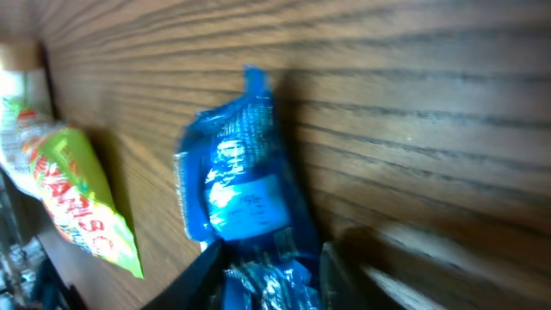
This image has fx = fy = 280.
The gold cap @ (20, 48) lies to the gripper's left.
Aiming the tool tip at the Oreo packet @ (242, 199) without moving forward requires 0.9 cm left and 2.2 cm up.
The up/down offset of the gold cap @ (20, 48) from the tool axis, in the tool frame, is 5.2 cm up.
